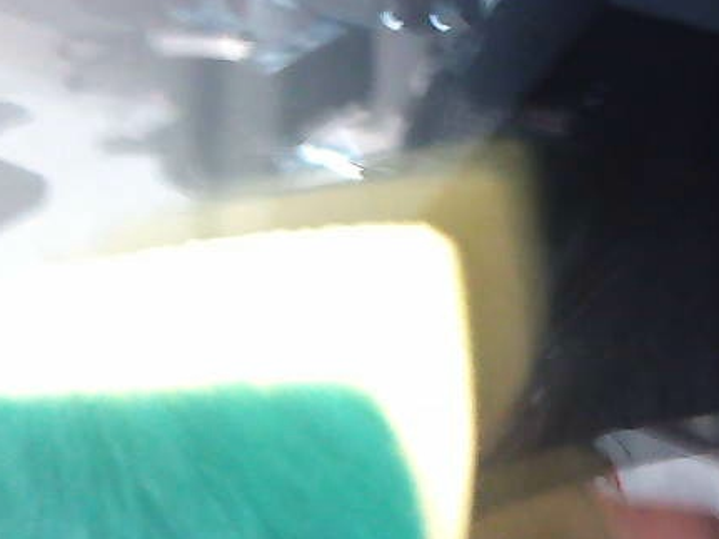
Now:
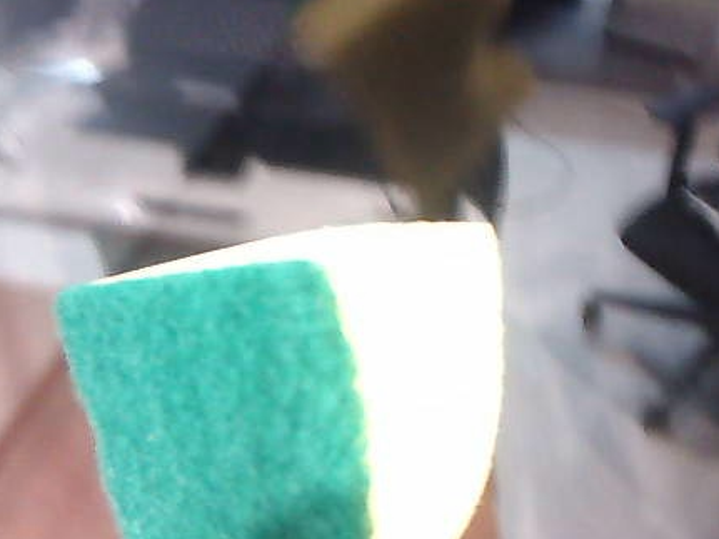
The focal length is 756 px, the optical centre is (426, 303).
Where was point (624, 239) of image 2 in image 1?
out of view
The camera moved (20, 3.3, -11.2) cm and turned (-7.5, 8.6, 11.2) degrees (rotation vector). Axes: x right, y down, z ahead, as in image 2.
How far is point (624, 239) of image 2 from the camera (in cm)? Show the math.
Match in image 1: out of view, so can't triangulate
Depth by eye ≈ 166.5 cm
